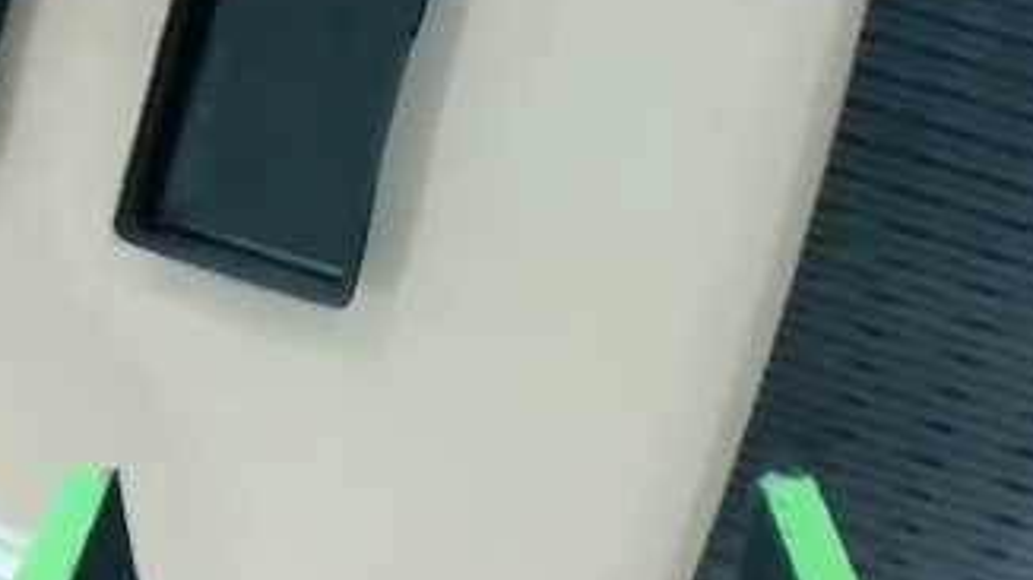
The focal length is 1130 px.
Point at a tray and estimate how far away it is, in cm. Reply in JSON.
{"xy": [296, 14], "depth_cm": 58.7}
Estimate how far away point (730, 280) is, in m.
0.514
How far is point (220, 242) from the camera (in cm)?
58.6
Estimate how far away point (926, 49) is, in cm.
47.0
